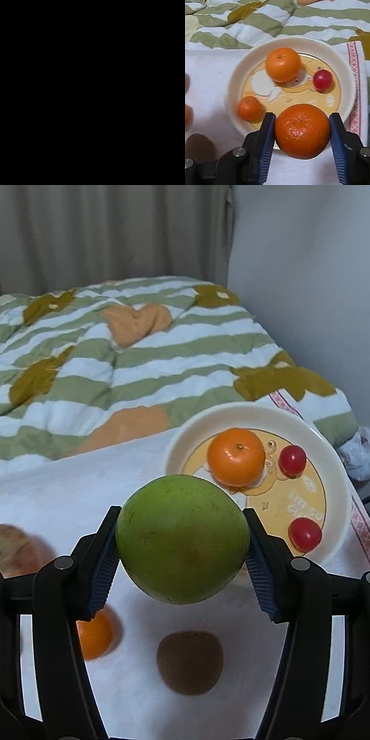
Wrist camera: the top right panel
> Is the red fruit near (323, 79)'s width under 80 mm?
Yes.
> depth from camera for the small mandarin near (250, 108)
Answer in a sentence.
It's roughly 241 mm from the lens.
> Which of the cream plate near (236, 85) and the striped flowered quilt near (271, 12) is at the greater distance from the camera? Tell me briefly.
The striped flowered quilt, I'd say.
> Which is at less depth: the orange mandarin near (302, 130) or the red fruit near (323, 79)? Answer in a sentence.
The orange mandarin is in front.
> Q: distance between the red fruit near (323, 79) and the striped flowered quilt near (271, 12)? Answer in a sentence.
The distance is about 506 mm.
